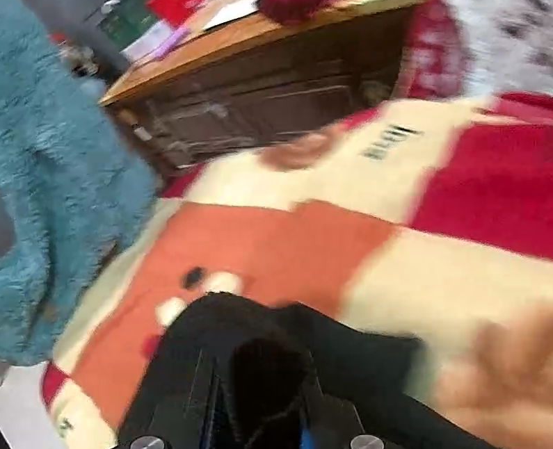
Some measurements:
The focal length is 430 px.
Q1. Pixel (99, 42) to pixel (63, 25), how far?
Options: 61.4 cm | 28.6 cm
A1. 28.6 cm

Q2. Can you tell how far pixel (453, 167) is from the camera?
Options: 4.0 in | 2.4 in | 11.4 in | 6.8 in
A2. 11.4 in

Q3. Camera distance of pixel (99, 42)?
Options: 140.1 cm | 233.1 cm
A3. 233.1 cm

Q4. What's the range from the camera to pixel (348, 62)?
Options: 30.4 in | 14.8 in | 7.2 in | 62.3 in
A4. 30.4 in

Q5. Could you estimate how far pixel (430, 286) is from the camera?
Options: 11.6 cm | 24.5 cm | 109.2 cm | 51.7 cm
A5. 24.5 cm

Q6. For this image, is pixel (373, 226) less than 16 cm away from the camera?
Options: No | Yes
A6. No

